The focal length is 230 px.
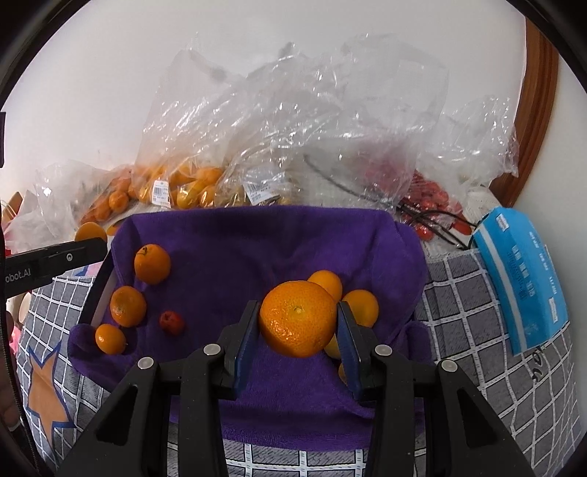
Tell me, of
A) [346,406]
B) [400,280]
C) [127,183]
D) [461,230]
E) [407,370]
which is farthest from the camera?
[127,183]

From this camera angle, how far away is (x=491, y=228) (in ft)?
0.589

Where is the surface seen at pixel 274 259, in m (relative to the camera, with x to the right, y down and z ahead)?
(-0.024, 0.010, 0.221)

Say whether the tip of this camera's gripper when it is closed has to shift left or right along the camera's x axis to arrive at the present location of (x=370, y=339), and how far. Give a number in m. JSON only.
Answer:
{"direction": "right", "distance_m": 0.028}

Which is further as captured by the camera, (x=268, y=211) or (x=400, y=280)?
(x=268, y=211)

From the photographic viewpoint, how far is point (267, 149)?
225 millimetres

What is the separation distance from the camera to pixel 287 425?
0.123 metres

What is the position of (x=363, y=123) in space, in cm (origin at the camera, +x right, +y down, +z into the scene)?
(5.6, -10.9, 16.8)

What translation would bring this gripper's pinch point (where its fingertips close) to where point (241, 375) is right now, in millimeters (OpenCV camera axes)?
(-21, 8, -60)

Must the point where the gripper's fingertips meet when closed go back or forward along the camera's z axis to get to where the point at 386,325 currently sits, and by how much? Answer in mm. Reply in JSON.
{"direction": "forward", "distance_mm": 34}

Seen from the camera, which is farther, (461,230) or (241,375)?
(461,230)

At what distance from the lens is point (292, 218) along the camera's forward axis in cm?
22.5

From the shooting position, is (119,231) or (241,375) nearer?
(241,375)

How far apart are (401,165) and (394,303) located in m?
0.131

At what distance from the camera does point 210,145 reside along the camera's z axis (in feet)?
0.864

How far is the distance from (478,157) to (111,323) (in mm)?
511

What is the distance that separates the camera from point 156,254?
0.196 meters

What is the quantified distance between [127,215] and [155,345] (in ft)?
0.821

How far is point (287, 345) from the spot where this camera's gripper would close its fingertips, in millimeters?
34

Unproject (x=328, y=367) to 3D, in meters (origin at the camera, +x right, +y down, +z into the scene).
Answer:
(0.023, 0.090, 0.155)

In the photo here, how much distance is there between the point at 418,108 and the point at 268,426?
0.264 meters

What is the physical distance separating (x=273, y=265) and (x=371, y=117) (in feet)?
0.534

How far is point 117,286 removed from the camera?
0.659 feet

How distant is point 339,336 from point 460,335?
0.505 ft

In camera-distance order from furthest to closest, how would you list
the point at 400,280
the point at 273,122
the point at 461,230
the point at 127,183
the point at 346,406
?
the point at 127,183 → the point at 461,230 → the point at 273,122 → the point at 400,280 → the point at 346,406

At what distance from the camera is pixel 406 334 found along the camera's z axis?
146 millimetres

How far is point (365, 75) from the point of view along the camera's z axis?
0.148 meters
